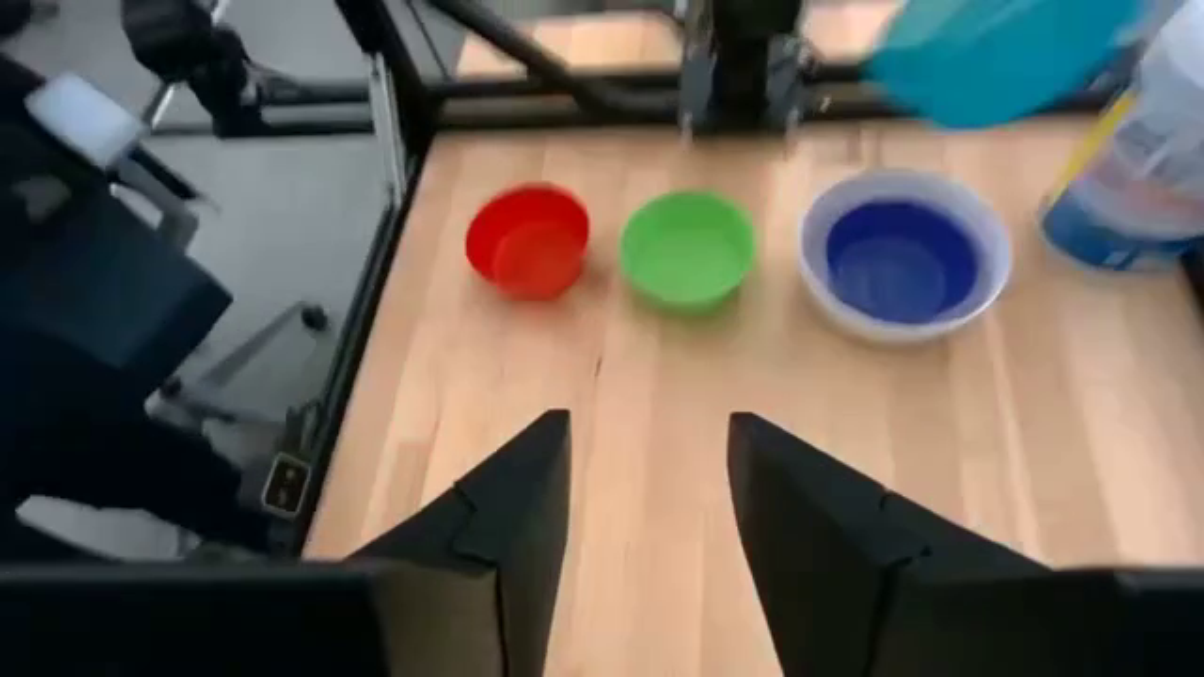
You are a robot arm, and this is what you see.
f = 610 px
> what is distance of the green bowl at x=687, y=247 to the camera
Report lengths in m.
0.576 meters
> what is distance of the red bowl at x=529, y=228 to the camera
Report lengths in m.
0.621 meters
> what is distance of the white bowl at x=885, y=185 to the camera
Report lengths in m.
0.520 meters
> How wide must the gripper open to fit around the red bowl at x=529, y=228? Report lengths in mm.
114 millimeters
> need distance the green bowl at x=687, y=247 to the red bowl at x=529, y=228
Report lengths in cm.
16.2 centimeters
